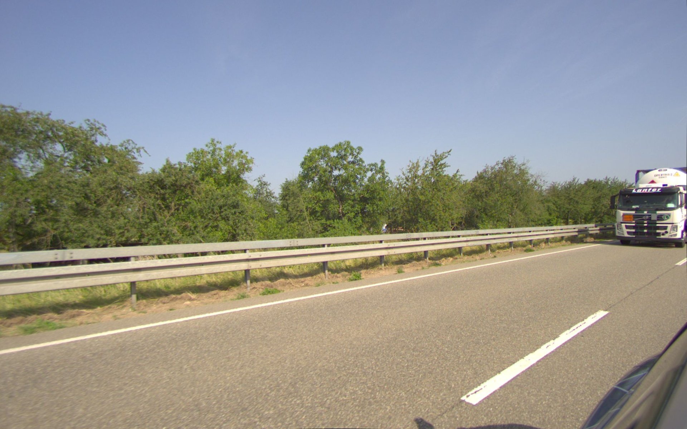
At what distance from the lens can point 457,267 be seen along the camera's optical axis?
9.41 m

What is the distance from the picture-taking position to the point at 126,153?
2910 cm

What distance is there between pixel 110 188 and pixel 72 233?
13.4 feet

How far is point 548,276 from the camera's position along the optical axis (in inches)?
326

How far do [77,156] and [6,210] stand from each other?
4943mm

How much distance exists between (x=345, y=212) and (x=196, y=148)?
16.8 meters

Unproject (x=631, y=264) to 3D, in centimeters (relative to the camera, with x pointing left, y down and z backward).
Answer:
(-839, 150, -1018)

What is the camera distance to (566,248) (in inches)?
583

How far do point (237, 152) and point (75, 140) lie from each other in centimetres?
1140

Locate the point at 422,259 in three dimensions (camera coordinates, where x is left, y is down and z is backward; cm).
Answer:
(-259, 146, -1104)

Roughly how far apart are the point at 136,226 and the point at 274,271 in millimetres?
12795

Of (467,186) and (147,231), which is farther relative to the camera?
(467,186)

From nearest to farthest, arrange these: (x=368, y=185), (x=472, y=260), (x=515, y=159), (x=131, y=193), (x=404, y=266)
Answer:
(x=404, y=266), (x=472, y=260), (x=131, y=193), (x=368, y=185), (x=515, y=159)

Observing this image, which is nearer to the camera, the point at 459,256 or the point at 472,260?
the point at 472,260

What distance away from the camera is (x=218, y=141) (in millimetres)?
32468

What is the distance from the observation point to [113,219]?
19.2 meters

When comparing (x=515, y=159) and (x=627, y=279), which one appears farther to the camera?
(x=515, y=159)

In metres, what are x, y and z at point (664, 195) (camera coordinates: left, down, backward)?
(-16.20, -0.73, -17.67)

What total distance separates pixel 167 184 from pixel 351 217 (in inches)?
824

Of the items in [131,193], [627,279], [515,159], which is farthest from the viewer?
[515,159]

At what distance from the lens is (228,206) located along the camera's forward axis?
21.8m

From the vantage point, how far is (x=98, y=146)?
28.9 m

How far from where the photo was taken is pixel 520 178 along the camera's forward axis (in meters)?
51.9
